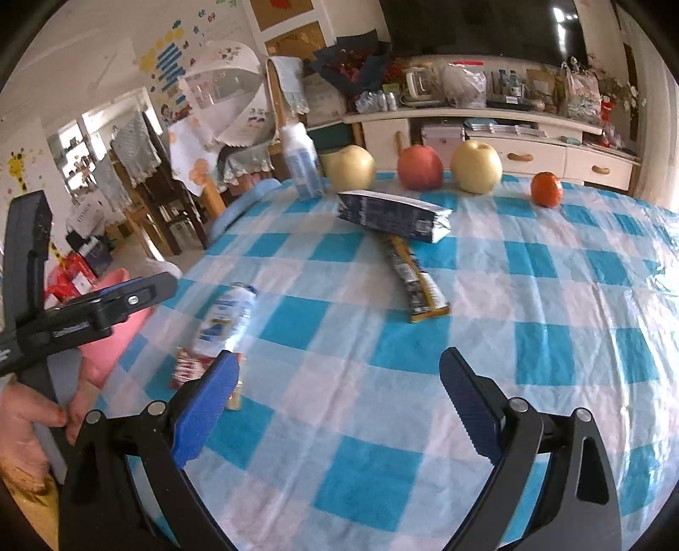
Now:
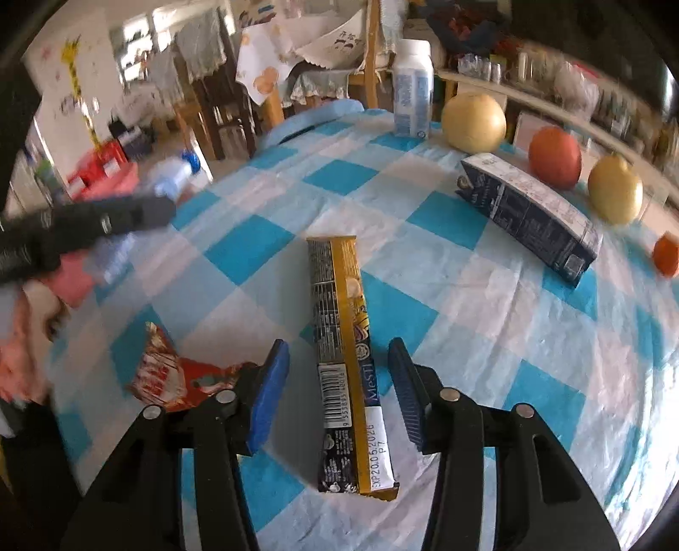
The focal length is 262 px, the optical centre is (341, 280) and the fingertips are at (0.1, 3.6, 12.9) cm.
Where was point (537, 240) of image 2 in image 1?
[395, 224]
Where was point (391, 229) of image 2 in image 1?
[300, 267]
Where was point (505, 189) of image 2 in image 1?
[366, 200]
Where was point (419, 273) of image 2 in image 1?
[318, 286]
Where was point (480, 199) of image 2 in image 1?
[353, 215]
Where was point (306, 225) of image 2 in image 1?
[250, 282]
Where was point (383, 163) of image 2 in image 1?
[293, 226]
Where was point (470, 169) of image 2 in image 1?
[343, 197]
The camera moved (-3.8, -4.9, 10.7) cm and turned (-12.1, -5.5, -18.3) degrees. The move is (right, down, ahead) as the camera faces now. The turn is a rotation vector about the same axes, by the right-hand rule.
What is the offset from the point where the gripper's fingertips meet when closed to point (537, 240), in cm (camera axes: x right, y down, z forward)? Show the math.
Same point in image 1: (395, 224)
Lens distortion: too large to triangulate
Depth ~ 14.9 cm
Right of the camera ~ 14.2 cm
Down from the camera ~ -2.9 cm
Offset = (right, down, depth) - fingertips = (14.2, -2.9, 14.9) - (0.1, 3.6, 12.9) = (14.1, -6.5, 2.0) cm
Between the fingers? no
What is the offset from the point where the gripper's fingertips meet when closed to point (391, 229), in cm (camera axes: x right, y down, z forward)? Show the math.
Same point in image 1: (300, 267)
Lens distortion: small
Without the rotation = (300, 267) rotated by (12.1, 5.5, 18.3) degrees = (339, 203)
Parallax in x = 339 - 391 = -52 px
Pixels from centre = 339 - 341 = -2 px
Depth = (focal length * move right - pixels from centre * move ahead) / parallax = (262 * (-3.8) - (-2) * 10.7) / (-52) = (-995.6 - (-21.4)) / (-52) = -974.2 / (-52) = 18.7 cm
Right of the camera = (x - centre x) * depth / focal length = (391 - 341) * 18.7 / 262 = 3.6 cm
Down from the camera = (y - centre y) * depth / focal length = (229 - 280) * 18.7 / 262 = -3.6 cm
Offset = (right, down, depth) - fingertips = (3.6, -3.6, 18.7) - (0.1, 3.6, 12.9) = (3.5, -7.2, 5.8) cm
Between the fingers? no
